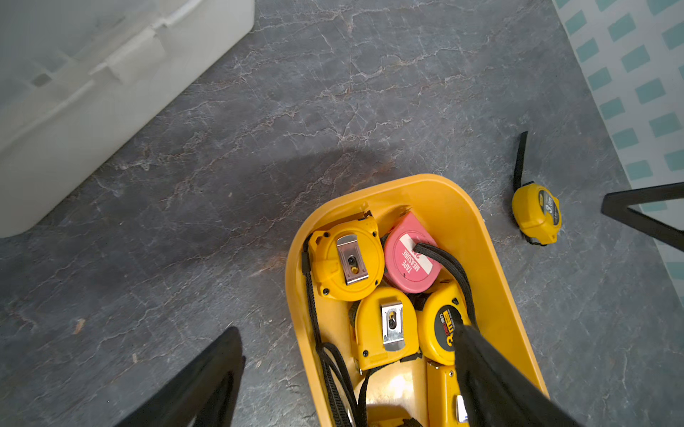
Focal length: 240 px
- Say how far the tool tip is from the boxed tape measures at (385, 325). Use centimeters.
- 11 cm
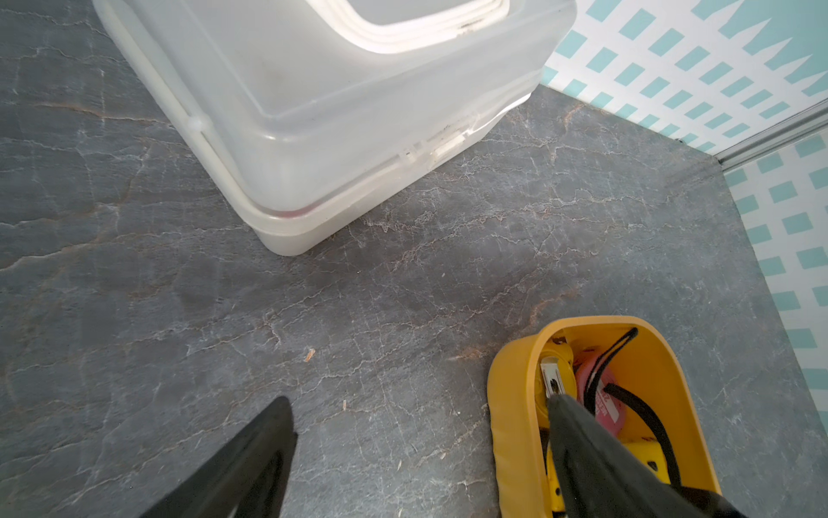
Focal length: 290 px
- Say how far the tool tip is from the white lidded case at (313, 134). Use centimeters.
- 10 cm
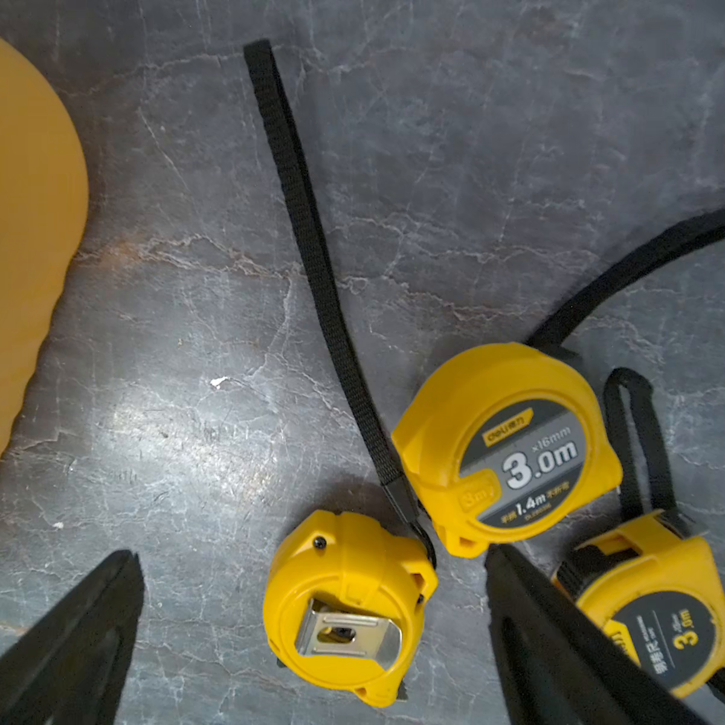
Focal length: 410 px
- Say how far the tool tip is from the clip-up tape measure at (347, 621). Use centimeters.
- 6 cm
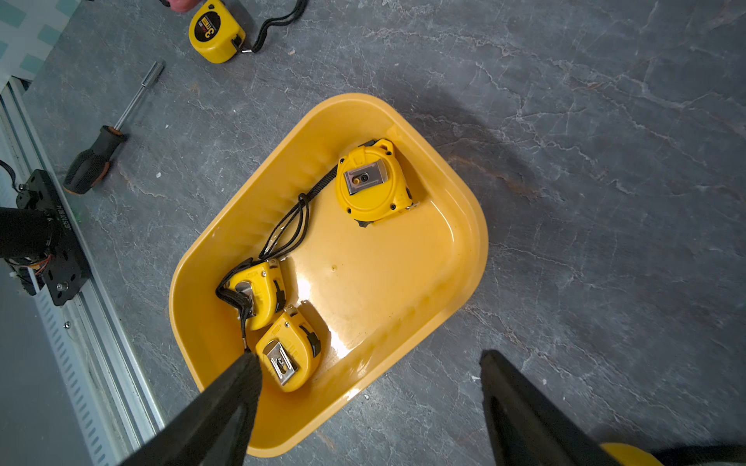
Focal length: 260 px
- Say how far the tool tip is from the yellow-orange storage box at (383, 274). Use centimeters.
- 14 cm
